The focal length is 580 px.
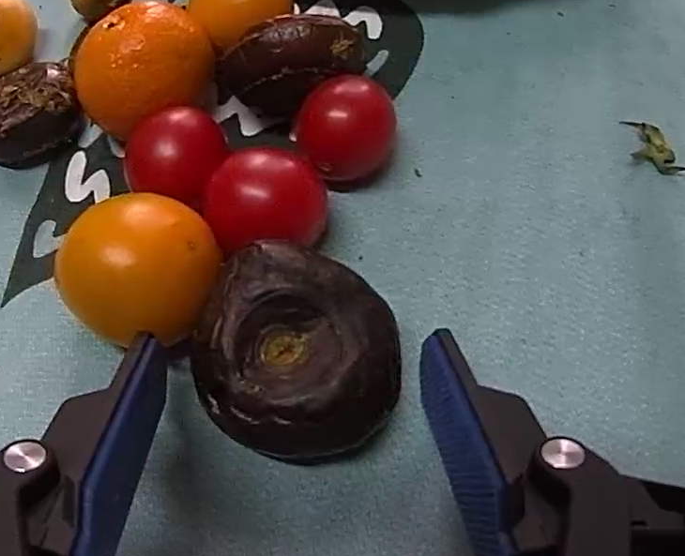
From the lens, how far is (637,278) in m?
0.137

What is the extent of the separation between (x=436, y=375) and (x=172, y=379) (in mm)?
65

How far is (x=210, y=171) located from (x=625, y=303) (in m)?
0.112

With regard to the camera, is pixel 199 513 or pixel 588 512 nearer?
pixel 588 512

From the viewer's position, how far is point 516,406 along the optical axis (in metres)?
0.093

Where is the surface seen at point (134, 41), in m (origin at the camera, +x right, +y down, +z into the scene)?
(-0.060, -0.068, 0.149)

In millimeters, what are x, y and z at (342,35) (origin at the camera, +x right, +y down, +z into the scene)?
(1, -67, 150)

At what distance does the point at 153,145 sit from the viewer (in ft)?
0.472

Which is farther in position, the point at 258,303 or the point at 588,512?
the point at 258,303

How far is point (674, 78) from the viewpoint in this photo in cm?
17.1

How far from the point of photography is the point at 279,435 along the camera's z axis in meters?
0.109

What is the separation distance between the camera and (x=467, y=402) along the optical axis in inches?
3.72

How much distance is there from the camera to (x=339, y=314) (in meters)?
0.118

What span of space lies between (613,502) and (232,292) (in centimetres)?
8.2

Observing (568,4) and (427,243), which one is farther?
(568,4)

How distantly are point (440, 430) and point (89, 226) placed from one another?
0.287 ft

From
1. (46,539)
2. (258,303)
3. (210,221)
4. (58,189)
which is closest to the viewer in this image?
(46,539)

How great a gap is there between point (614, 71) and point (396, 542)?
6.37 inches

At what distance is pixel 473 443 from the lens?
8.7 centimetres

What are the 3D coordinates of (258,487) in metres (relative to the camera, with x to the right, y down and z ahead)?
(-0.018, 0.047, 0.121)

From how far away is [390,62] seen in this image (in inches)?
7.30

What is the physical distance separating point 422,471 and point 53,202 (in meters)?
0.135

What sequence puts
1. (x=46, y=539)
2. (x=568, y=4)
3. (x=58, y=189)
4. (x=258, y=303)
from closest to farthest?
(x=46, y=539) → (x=258, y=303) → (x=58, y=189) → (x=568, y=4)
